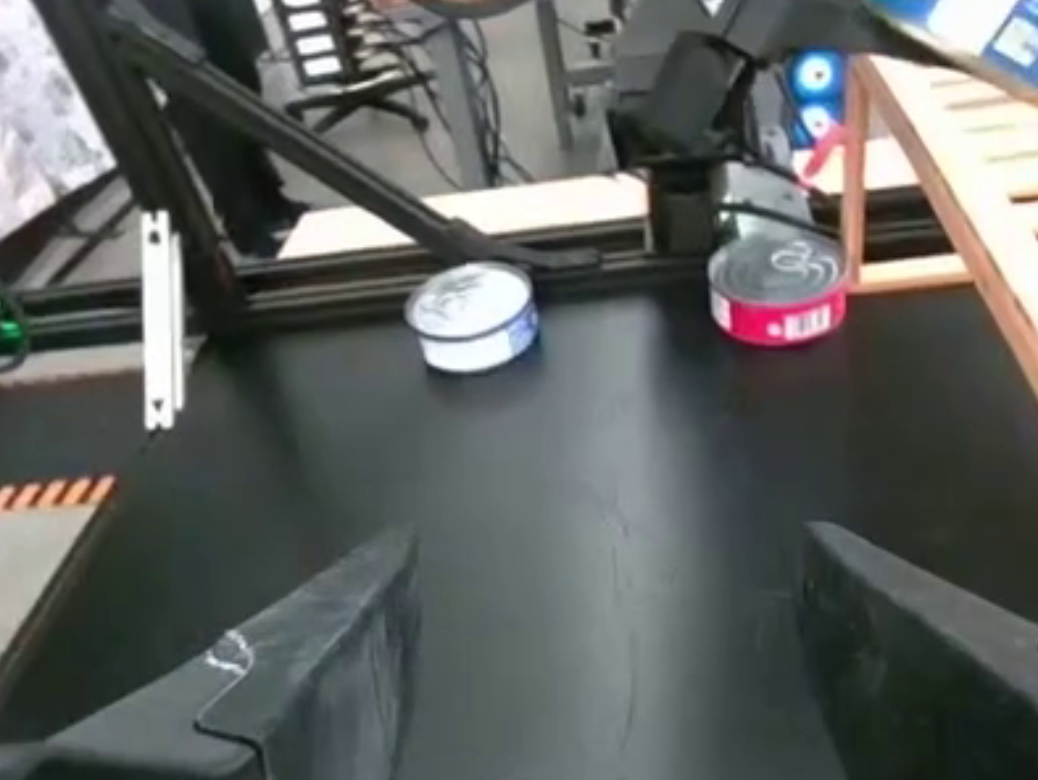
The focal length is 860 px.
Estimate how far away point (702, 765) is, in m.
0.344
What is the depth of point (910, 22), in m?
0.300
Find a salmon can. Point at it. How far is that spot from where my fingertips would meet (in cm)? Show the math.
Where the fingertips would meet: pixel (632, 567), depth ≈ 10.9 cm
Salmon can: pixel (775, 272), depth ≈ 55.3 cm
Ahead = object depth - fingertip depth = 55.3 - 10.9 = 44.4 cm
Right of the fingertips ≈ 13.6 cm
Down from the fingertips ≈ -11.5 cm
Straight-line distance = √(ahead² + right² + down²) = √(44.4² + 13.6² + (-11.5)²) = 47.8 cm
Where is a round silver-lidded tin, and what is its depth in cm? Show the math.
Position in the image: (472, 312)
Opposite edges: (418, 337), (530, 299)
Size in pixels = √((530 - 418)² + (337 - 299)²) = 118 px
Real size ≈ 7.8 cm
Depth = focal length · real size / size in pixels = 860 · 7.8 / 118 = 56.8 cm
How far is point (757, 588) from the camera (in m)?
0.405
